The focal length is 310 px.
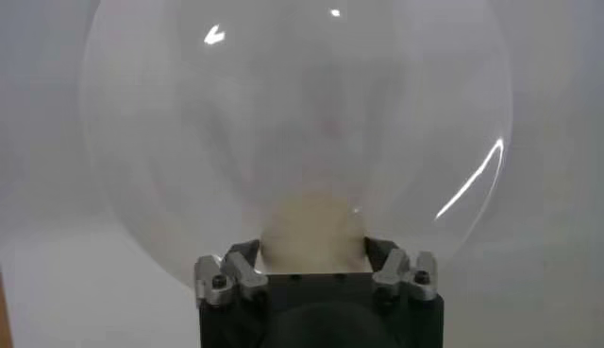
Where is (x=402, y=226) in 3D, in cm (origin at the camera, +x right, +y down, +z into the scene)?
(7.9, 3.8, 25.2)

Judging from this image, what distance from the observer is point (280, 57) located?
0.241m

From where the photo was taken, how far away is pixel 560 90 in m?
0.262

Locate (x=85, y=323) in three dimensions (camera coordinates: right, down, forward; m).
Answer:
(-0.173, 0.113, 0.242)

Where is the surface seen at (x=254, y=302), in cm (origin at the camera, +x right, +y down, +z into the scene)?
(-2.4, 5.8, 14.8)

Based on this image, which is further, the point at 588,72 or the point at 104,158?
the point at 588,72

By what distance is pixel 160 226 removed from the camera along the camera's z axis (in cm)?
23.1

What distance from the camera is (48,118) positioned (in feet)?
0.782

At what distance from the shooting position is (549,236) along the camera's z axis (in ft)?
0.867

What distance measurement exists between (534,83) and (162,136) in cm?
30.7

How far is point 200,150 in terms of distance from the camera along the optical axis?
0.239 meters

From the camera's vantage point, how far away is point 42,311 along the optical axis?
9.47 inches

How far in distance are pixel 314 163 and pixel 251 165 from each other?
1.97 inches

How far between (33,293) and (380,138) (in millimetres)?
298

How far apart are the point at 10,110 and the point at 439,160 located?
335mm

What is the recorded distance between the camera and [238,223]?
245mm

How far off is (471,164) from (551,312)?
153 millimetres

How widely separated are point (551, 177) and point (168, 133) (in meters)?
0.317

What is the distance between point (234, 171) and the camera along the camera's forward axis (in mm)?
244

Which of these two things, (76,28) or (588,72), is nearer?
(76,28)
